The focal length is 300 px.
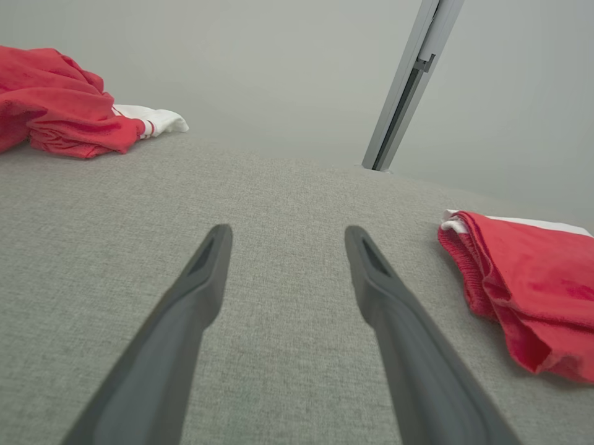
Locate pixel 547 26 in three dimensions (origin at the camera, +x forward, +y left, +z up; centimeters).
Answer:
(53.7, -47.1, 37.0)

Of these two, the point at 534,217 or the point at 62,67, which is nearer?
the point at 62,67

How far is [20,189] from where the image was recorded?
24.1 centimetres

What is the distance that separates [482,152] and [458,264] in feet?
1.886

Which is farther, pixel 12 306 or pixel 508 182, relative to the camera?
pixel 508 182

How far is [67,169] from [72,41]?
1.596 ft

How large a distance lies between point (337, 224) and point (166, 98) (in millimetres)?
547

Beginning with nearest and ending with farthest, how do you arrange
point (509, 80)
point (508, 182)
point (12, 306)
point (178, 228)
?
1. point (12, 306)
2. point (178, 228)
3. point (509, 80)
4. point (508, 182)

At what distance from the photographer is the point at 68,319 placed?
165 mm

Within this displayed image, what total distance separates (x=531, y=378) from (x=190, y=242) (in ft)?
0.805

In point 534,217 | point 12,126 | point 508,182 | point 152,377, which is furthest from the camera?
point 508,182

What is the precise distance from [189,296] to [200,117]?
0.662 meters

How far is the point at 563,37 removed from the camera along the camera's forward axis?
1.791 ft

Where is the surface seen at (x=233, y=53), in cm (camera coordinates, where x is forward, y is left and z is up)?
(58.4, 12.4, 33.2)

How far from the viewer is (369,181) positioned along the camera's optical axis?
37.1cm

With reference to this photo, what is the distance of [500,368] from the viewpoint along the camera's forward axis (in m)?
0.192

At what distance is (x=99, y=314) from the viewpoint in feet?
0.561

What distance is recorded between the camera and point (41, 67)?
0.276 m

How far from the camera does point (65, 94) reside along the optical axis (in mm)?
274

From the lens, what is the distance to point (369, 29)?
55.4cm

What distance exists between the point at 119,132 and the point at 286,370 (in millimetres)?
293

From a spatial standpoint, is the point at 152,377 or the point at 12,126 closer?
the point at 152,377

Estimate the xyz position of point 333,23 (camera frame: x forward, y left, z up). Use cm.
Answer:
(55.0, -6.7, 37.0)
